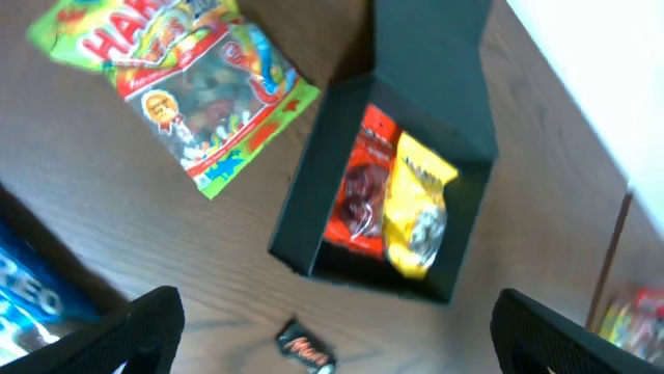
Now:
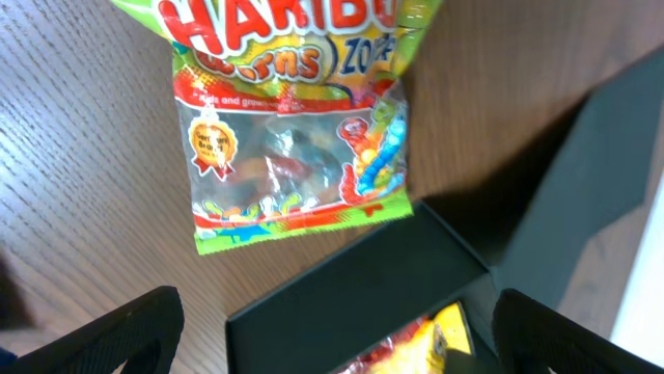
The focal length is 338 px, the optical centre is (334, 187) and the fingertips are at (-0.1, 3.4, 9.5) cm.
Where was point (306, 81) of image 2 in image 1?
[182, 37]
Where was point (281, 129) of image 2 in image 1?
[195, 82]
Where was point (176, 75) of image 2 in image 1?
[116, 83]
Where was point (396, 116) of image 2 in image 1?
[250, 30]
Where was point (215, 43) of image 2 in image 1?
[121, 46]
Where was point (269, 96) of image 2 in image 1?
[173, 64]
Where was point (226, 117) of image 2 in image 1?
[157, 86]
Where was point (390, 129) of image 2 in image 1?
[254, 40]
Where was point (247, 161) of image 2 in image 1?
[193, 115]
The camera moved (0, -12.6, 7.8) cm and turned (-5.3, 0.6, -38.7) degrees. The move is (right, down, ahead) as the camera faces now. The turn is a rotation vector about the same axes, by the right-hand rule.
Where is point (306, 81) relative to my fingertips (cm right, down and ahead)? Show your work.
Match in image 1: (182, 37)
Lens distortion: small
With the camera's turn undone = (182, 37) rotated by (5.3, -0.6, 38.7) degrees = (315, -69)
Disparity in y = -69 - 81 = -150 px
Pixels from centre = -69 - 187 = -256 px
Depth = (focal length * move down - pixels from centre * move ahead) / disparity = (338 * (-12.6) - (-256) * 7.8) / (-150) = (-4258.8 - (-1996.8)) / (-150) = -2262 / (-150) = 15.1 cm
Right of the camera = (x - centre x) * depth / focal length = (306 - 334) * 15.1 / 338 = -1.3 cm
Down from the camera = (y - centre y) * depth / focal length = (81 - 187) * 15.1 / 338 = -4.7 cm
Offset = (right, down, depth) - fingertips = (-1.3, -4.7, 15.1) - (-0.1, 3.4, 9.5) = (-1.2, -8.1, 5.6) cm
Between the fingers? no
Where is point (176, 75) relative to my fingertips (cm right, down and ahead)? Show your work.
Match in image 1: (116, 83)
Lens distortion: small
With the camera's turn undone = (116, 83) rotated by (5.3, -0.6, 38.7) degrees = (230, -74)
Disparity in y = -74 - 75 = -149 px
Pixels from centre = -74 - 187 = -261 px
Depth = (focal length * move down - pixels from centre * move ahead) / disparity = (338 * (-12.6) - (-261) * 7.8) / (-149) = (-4258.8 - (-2035.8)) / (-149) = -2223 / (-149) = 14.9 cm
Right of the camera = (x - centre x) * depth / focal length = (176 - 334) * 14.9 / 338 = -7.0 cm
Down from the camera = (y - centre y) * depth / focal length = (75 - 187) * 14.9 / 338 = -4.9 cm
Offset = (right, down, depth) - fingertips = (-7.0, -4.9, 14.9) - (-0.1, 3.4, 9.5) = (-6.9, -8.3, 5.4) cm
Between the fingers? no
